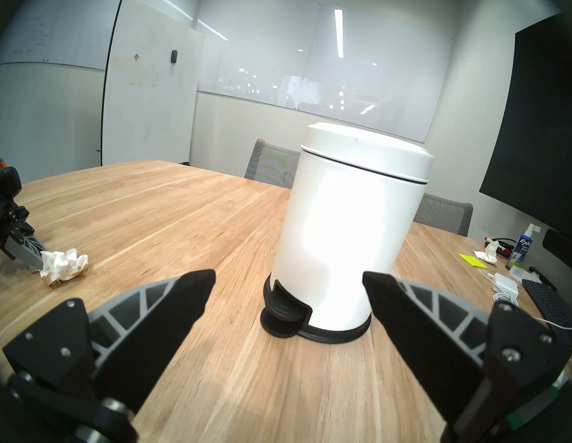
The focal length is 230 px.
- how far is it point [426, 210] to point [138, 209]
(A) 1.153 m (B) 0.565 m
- A
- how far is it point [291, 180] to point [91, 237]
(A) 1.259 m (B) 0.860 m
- B
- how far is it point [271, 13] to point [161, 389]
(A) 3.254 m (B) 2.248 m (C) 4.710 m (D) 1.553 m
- A
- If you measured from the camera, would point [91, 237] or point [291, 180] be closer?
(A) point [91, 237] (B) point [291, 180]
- A
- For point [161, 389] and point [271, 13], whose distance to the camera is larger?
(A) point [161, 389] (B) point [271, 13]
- B
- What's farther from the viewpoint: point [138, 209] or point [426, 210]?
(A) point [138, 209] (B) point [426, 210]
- B
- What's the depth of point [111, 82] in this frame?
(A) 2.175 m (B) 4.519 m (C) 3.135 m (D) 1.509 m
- D
